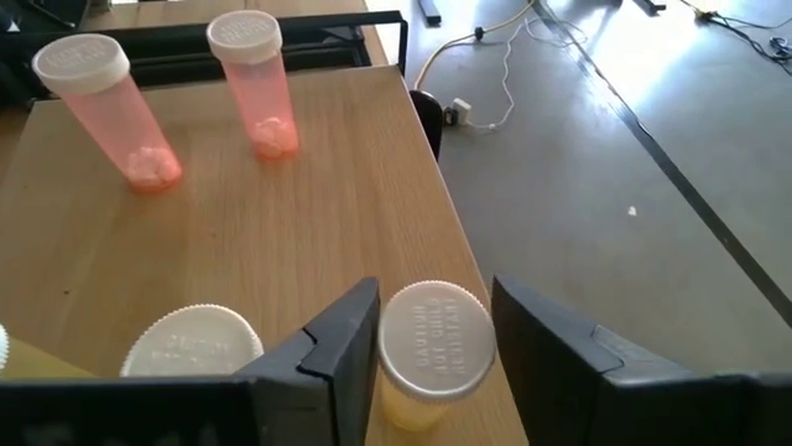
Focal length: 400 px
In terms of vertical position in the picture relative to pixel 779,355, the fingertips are further up.
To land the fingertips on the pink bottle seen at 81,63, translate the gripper 12.0 centimeters left, 5.9 centimeters up and 4.9 centimeters forward.
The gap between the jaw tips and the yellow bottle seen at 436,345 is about 2.5 centimeters.
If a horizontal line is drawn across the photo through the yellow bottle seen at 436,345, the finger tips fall above it.
